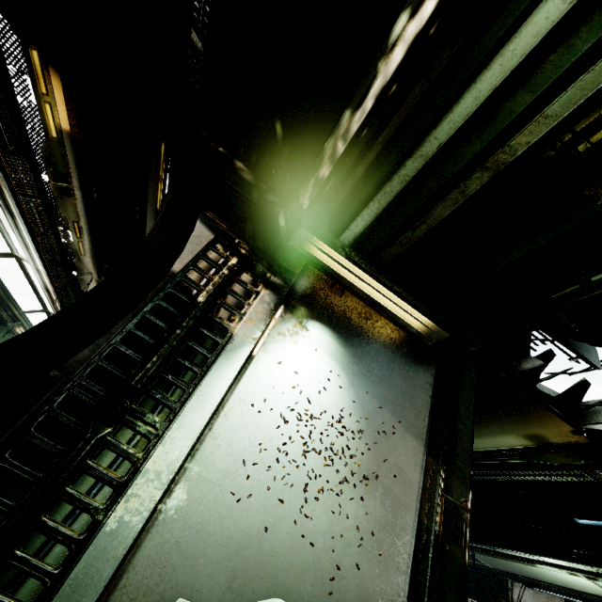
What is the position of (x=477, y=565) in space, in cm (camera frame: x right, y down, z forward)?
(627, 942, 1070)

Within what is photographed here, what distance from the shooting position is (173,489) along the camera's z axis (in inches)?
62.9

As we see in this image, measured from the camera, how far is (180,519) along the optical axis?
5.09ft

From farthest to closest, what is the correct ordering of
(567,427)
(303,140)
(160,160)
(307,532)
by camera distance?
(160,160) > (567,427) > (303,140) > (307,532)

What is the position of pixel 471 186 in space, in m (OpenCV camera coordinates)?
(1.05, -0.70, 1.84)

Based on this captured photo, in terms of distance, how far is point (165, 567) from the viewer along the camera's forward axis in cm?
145

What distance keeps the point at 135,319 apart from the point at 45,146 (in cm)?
565

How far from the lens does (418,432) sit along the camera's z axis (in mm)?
2447

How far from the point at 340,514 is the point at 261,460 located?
563mm

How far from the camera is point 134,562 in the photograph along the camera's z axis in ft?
4.63

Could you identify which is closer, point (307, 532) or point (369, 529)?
point (307, 532)

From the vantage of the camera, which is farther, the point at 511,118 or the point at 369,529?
the point at 369,529

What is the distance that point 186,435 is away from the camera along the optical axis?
171 centimetres

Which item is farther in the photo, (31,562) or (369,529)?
(369,529)

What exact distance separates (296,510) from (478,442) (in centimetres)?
435

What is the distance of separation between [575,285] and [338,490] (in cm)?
247

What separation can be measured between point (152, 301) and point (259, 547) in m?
1.58

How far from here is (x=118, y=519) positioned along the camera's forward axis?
4.69 ft

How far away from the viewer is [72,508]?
1.41 m

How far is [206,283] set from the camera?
2.24 metres

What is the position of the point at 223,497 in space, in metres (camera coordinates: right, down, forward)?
(-0.43, 1.09, 1.68)

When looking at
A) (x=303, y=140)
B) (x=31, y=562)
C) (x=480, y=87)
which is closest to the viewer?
(x=31, y=562)

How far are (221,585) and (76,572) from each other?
657mm
